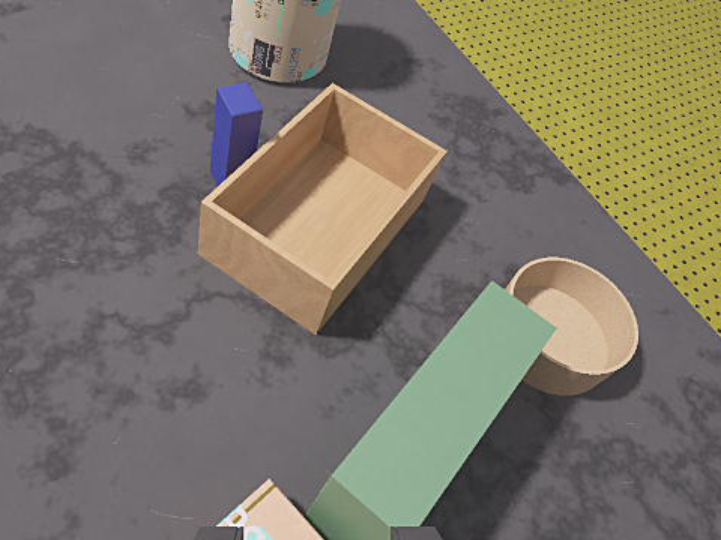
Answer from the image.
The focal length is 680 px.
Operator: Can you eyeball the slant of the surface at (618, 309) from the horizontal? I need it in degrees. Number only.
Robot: 88
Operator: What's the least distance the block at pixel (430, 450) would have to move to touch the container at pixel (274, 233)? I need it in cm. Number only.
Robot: 5.8
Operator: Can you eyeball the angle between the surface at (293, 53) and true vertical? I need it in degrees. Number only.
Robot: 0
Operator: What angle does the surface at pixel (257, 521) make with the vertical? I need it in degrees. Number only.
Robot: 90
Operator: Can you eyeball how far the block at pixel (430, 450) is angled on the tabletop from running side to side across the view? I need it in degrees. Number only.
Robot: 53
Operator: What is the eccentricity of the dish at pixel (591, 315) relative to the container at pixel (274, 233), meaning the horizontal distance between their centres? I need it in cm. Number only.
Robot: 15.5
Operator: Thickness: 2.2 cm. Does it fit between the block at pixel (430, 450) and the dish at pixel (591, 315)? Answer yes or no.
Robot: No.
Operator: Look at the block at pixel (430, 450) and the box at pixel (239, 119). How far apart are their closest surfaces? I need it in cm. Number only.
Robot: 15.3
